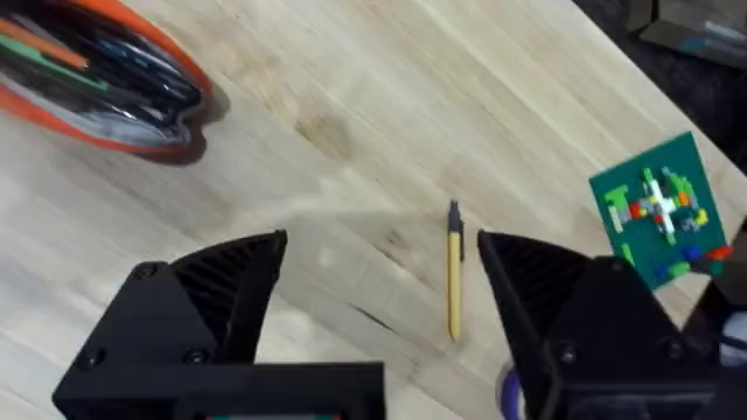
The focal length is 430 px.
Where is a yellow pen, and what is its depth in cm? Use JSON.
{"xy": [454, 284], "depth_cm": 44.3}
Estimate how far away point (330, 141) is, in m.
0.42
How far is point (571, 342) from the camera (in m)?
0.11
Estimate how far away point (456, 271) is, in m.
0.44
